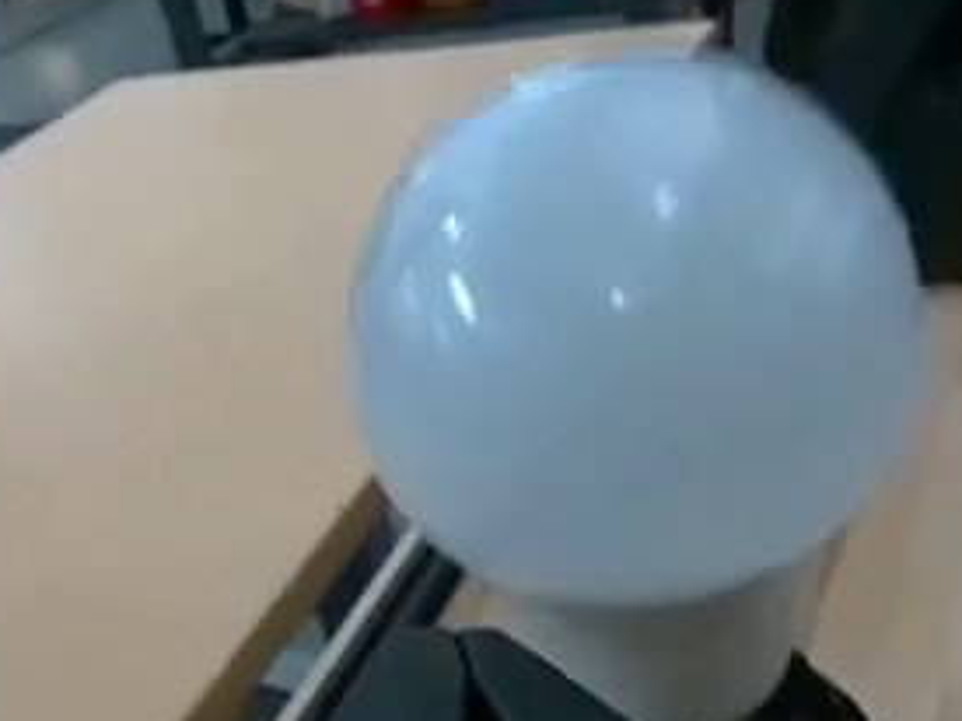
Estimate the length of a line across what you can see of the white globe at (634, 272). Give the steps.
Physical size ≈ 5.8 cm
Opposite edges: (623, 60), (653, 602)
Apparent size = √((653 − 623)² + (602 − 60)²) = 543 px
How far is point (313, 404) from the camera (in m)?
0.643
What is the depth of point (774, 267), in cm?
11.2
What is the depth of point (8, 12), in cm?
508.4
